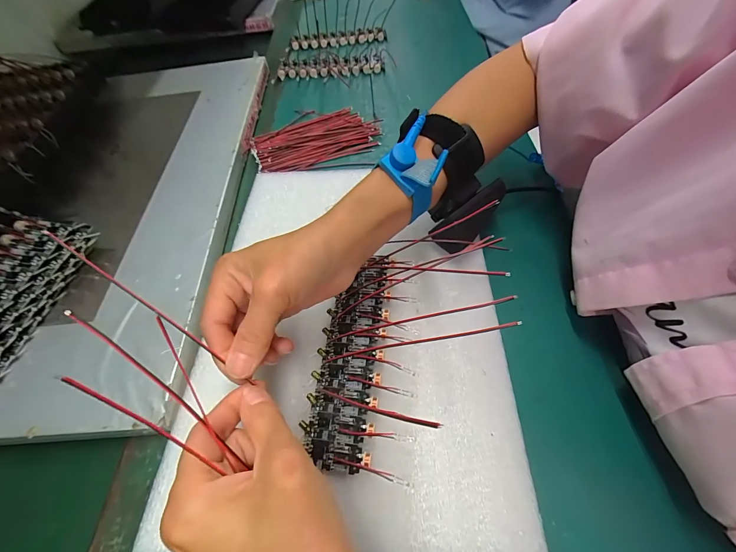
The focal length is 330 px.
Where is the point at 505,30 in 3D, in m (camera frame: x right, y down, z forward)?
(0.370, -0.659, 0.886)

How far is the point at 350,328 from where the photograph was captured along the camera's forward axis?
241 millimetres

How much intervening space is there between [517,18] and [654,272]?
0.99 meters

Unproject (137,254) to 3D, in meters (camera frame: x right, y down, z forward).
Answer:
(-0.202, -0.019, 0.289)

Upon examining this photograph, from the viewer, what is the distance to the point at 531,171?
332 millimetres

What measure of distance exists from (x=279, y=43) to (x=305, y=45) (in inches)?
5.74

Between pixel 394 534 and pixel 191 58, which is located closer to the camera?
pixel 394 534

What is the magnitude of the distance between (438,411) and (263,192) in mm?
263

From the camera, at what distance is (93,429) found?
8.20 inches

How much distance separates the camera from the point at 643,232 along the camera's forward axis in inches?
7.41

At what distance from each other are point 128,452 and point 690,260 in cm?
35.5

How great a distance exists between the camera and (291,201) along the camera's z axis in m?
0.33

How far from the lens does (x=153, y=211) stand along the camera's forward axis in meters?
0.32

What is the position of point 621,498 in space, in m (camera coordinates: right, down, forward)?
(0.146, 0.127, 0.189)

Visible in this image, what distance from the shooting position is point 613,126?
215 millimetres

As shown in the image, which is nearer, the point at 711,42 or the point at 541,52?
the point at 711,42

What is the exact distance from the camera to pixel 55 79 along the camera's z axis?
432mm

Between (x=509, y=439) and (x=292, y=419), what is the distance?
0.13 metres

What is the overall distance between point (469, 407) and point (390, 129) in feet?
1.07

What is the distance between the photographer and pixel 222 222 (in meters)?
0.33

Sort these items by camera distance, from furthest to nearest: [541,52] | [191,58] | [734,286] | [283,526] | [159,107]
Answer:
[191,58], [159,107], [541,52], [734,286], [283,526]

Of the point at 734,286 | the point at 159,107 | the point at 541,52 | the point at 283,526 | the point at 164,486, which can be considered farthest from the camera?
the point at 159,107
